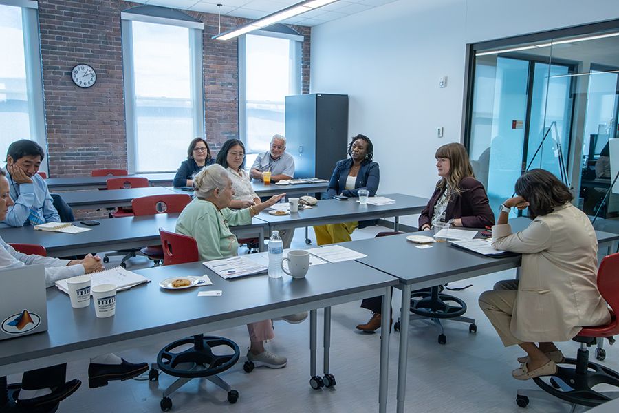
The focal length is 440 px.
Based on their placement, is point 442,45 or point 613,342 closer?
point 613,342

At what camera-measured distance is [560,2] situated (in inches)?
174

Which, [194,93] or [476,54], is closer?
[476,54]

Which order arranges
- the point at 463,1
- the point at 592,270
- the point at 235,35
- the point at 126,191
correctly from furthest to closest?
1. the point at 235,35
2. the point at 463,1
3. the point at 126,191
4. the point at 592,270

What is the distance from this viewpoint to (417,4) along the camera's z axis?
607cm

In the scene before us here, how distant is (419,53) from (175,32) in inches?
152

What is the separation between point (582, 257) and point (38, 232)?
10.5 feet

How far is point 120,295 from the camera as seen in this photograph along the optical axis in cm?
177

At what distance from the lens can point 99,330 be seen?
145cm

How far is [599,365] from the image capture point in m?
2.45

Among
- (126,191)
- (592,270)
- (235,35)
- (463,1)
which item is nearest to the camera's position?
(592,270)

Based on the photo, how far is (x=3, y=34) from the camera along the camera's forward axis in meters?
6.02

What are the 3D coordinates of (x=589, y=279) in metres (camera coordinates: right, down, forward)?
(1.42, 0.37, 2.24)

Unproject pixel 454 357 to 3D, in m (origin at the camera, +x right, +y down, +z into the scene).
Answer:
(0.94, 0.98, 2.87)

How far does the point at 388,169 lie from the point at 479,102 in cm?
172

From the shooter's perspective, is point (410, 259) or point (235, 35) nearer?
point (410, 259)

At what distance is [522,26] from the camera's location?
4.79 m

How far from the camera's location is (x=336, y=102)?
740 cm

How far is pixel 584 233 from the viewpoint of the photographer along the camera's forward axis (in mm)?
2221

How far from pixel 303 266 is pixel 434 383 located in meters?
1.21

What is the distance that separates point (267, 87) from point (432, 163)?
139 inches

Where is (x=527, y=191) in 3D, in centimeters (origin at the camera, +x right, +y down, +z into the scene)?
(116, -8, 234)

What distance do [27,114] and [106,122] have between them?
3.37 feet
